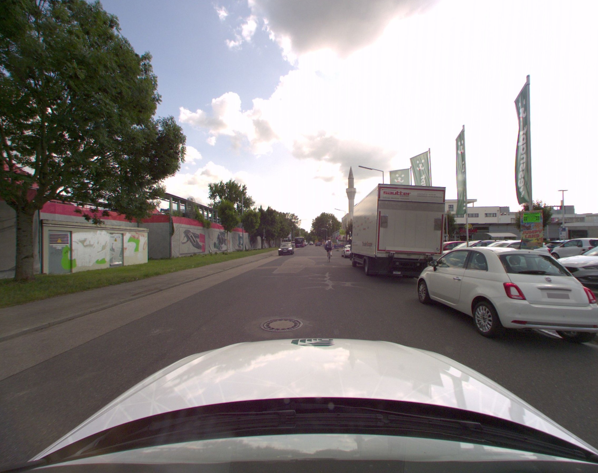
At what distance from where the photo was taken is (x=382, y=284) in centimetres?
899

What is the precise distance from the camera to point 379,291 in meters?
7.79

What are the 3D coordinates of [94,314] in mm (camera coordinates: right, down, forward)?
(-5094, 1918, 6585)

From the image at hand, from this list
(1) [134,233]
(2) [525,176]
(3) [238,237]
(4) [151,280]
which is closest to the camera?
(2) [525,176]

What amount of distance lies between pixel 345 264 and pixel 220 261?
10818 millimetres

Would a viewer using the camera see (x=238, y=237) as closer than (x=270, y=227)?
Yes

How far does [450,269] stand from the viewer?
5.32 m

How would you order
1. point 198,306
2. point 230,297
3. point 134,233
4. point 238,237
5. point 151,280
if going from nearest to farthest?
point 198,306
point 230,297
point 151,280
point 134,233
point 238,237

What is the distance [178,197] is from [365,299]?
25.4m

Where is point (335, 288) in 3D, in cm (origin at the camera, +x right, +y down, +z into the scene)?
(118, 165, 811)

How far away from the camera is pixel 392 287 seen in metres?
8.63

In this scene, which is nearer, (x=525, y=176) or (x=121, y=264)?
(x=525, y=176)

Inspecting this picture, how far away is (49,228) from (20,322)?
10243 millimetres

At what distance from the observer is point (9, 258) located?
1168cm

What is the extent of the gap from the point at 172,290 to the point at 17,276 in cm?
803

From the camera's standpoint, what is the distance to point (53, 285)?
30.7 ft

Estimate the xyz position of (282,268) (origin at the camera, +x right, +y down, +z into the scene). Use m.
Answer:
(-0.89, 1.82, 14.70)

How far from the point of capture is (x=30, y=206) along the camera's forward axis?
31.9 feet

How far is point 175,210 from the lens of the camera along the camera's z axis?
2572 cm

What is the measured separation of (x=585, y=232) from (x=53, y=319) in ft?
271

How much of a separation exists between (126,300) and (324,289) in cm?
606

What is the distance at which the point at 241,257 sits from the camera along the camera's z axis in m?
27.8
